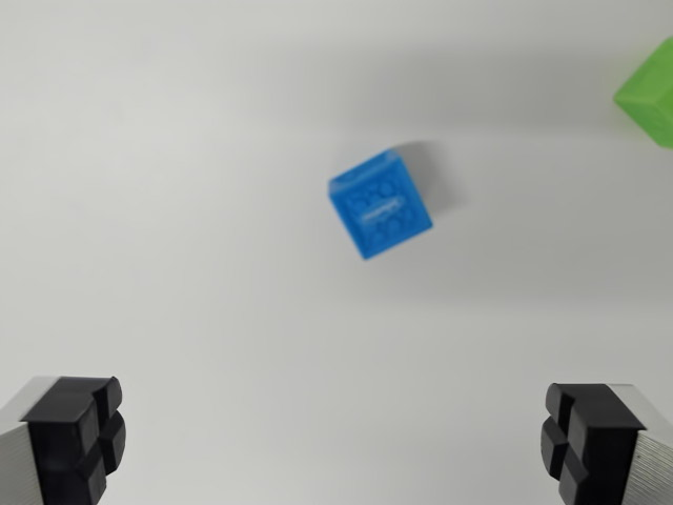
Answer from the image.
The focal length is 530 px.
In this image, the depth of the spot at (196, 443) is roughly 46.7 cm.
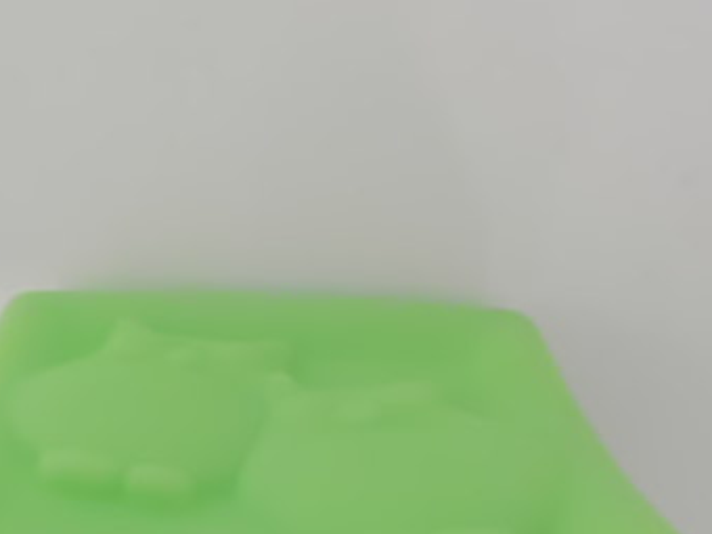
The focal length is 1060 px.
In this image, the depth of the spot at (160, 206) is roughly 11.1 cm.
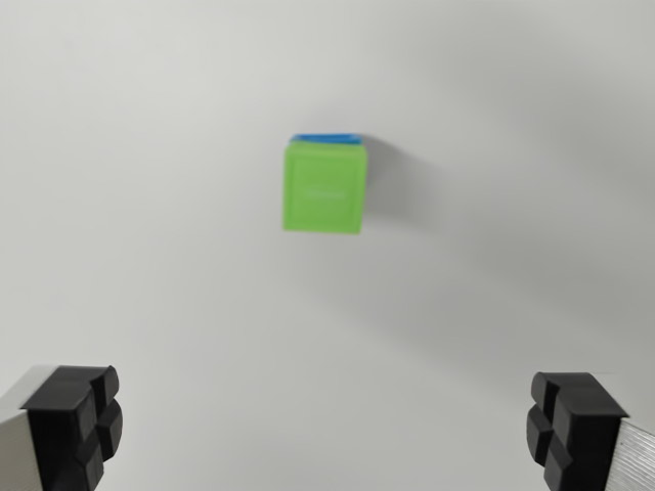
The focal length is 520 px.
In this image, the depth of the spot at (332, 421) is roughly 51.3 cm.
